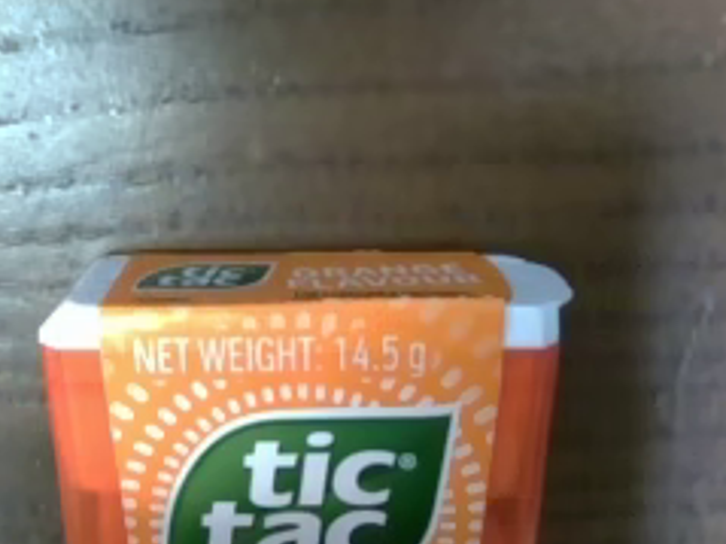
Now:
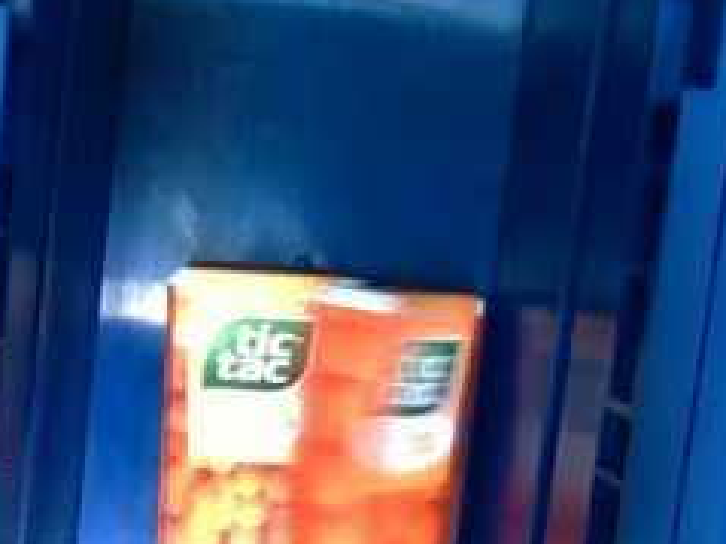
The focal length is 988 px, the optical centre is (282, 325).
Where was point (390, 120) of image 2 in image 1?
out of view
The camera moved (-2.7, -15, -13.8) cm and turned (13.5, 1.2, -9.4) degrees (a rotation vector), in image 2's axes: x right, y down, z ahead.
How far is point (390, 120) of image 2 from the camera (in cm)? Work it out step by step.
In image 1: out of view, so can't triangulate
Depth ≈ 20.4 cm
